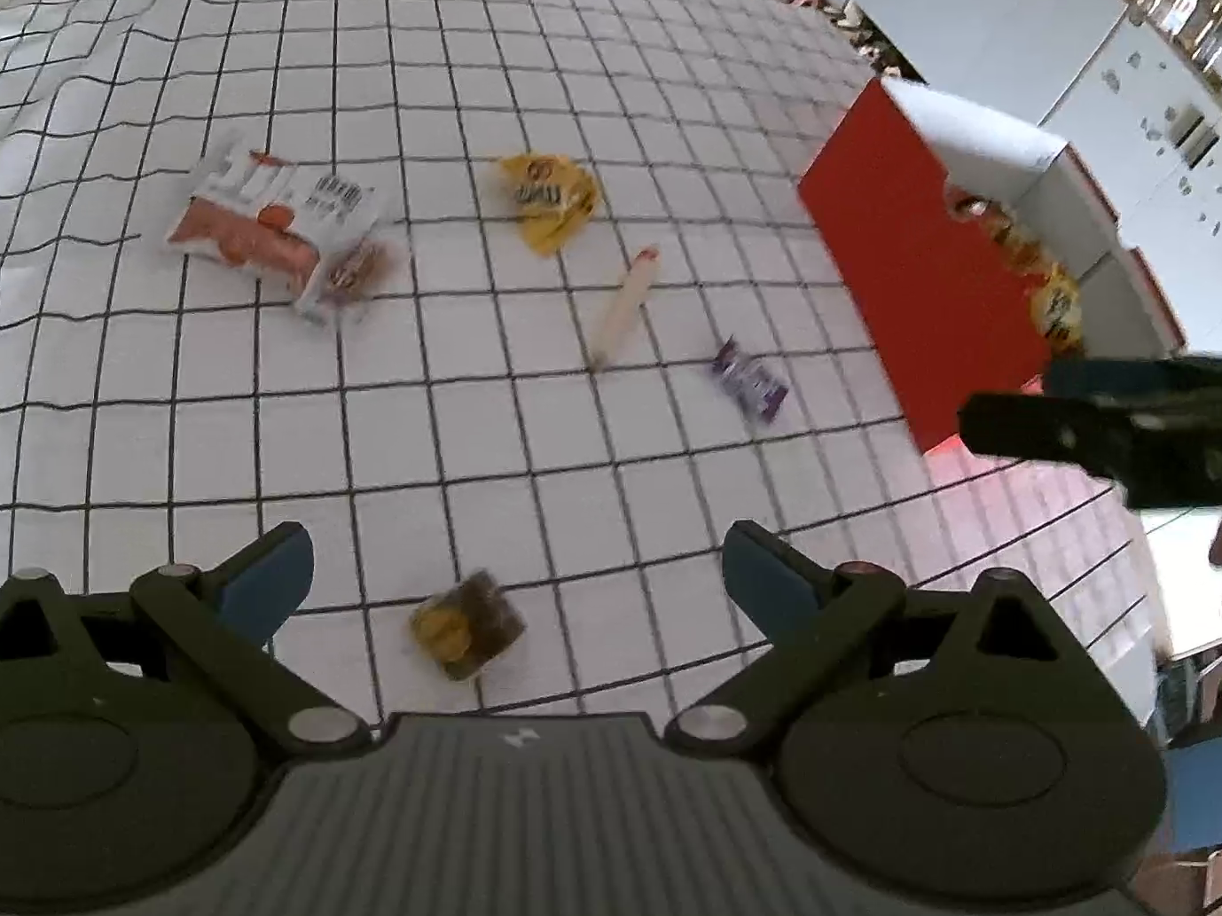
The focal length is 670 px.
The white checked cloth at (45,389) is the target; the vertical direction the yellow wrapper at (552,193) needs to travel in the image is down.
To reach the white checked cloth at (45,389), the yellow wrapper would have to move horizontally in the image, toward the left.
